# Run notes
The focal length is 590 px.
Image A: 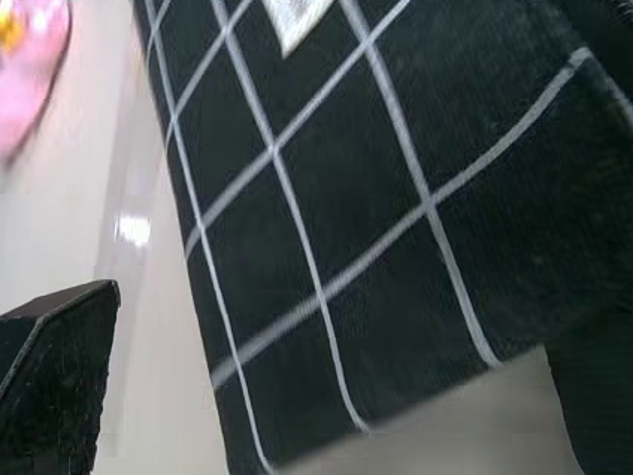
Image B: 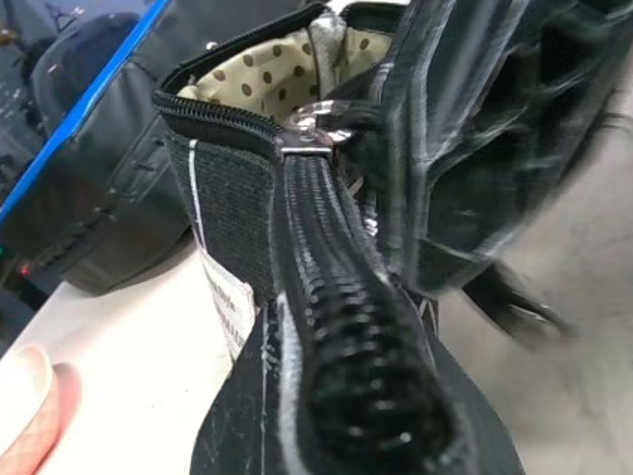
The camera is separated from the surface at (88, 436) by 323 millimetres.
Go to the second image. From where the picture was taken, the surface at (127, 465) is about 273 millimetres away.
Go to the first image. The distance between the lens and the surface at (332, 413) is 121 millimetres.
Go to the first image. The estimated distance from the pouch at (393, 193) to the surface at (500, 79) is 27 millimetres.
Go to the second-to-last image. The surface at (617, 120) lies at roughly 75 millimetres from the camera.
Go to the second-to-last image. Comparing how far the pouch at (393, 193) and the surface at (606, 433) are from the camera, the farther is the pouch at (393, 193).
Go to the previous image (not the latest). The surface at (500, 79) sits 86 millimetres from the camera.
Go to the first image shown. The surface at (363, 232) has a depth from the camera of 112 millimetres.
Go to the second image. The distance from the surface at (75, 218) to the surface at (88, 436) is 164 millimetres.
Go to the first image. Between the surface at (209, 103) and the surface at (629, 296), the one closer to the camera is the surface at (629, 296).
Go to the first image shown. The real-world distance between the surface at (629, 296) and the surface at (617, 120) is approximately 22 millimetres.
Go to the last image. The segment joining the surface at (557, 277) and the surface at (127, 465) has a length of 210 millimetres.
